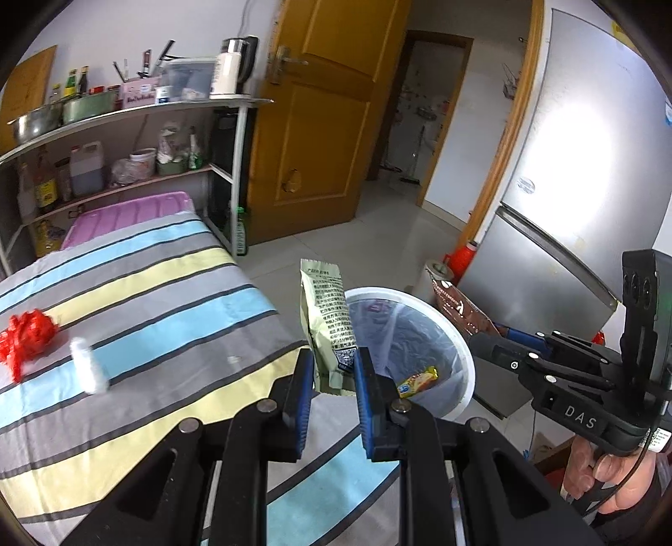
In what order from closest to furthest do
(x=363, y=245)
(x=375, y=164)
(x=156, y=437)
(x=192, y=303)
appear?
(x=156, y=437) < (x=192, y=303) < (x=363, y=245) < (x=375, y=164)

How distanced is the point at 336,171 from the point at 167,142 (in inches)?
35.93

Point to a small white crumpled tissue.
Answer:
(88, 372)

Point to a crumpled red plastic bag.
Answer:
(27,338)

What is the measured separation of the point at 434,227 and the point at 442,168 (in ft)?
2.140

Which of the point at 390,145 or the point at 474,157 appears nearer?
the point at 474,157

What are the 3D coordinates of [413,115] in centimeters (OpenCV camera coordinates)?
(109.2, -230.8, 275.7)

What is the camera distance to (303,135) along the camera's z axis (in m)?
1.058

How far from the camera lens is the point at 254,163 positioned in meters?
0.989

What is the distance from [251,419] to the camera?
67 millimetres

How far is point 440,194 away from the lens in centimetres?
227.2

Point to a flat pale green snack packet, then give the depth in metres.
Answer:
[326, 319], 0.137 metres

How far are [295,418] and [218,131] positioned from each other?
50.57 inches

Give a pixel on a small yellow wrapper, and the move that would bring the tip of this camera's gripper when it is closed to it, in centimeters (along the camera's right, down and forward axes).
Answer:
(418,380), offset (14.5, 12.0, 26.6)

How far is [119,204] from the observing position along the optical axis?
752 mm

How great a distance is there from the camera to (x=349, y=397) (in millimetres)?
218

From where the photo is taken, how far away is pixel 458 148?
1.937 metres

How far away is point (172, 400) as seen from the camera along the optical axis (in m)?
0.173

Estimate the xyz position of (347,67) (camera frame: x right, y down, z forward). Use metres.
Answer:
(0.076, -1.074, 0.912)

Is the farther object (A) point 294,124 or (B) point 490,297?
(A) point 294,124

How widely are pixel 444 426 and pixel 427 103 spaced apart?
393.7 centimetres

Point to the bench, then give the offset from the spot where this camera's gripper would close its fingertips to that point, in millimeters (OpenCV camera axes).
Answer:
(126,294), offset (-248, -27, 110)
